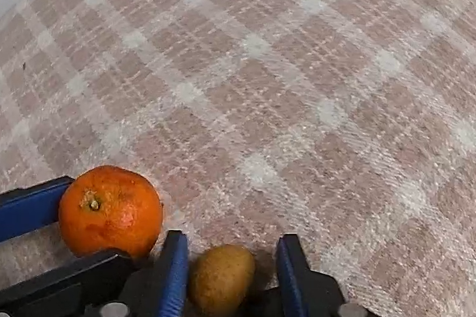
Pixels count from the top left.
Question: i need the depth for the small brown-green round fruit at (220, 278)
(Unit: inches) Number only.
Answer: 4.4

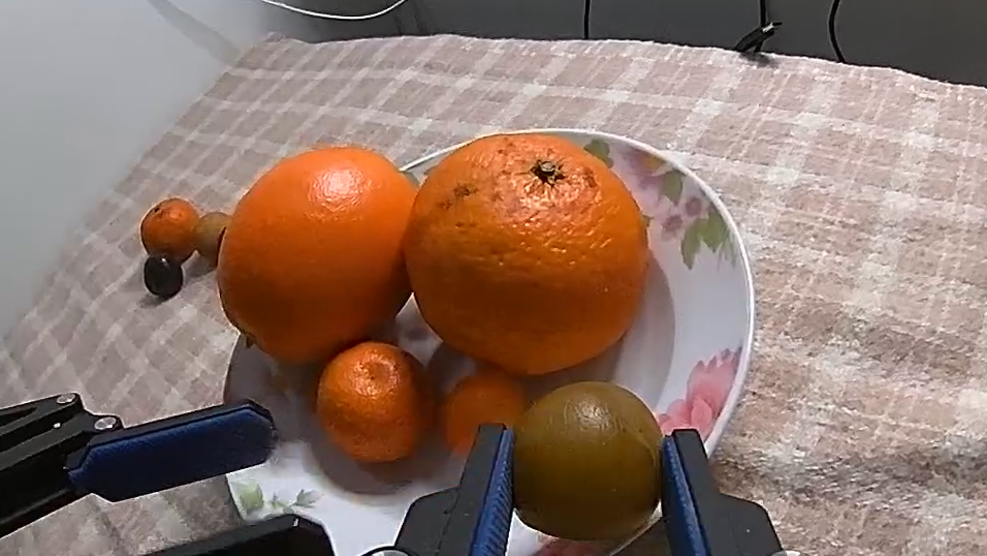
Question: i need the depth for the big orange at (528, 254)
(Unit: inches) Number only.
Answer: 6.3

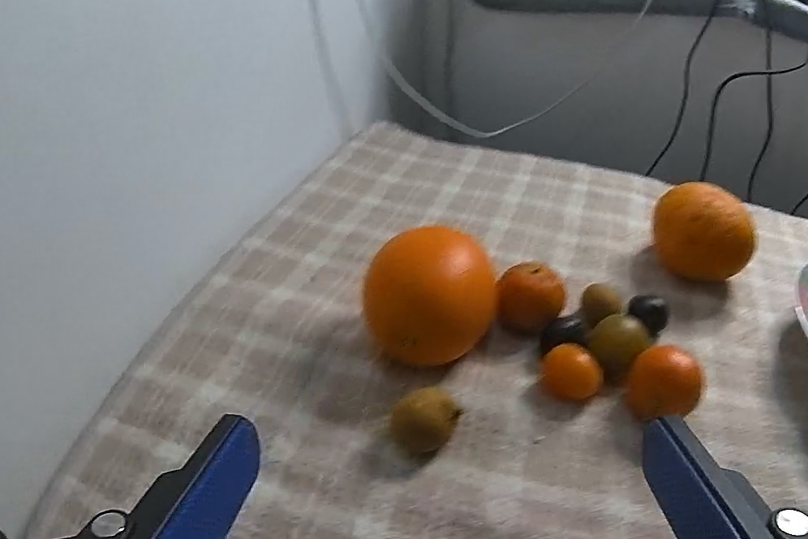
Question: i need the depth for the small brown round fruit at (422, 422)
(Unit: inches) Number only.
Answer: 7.6

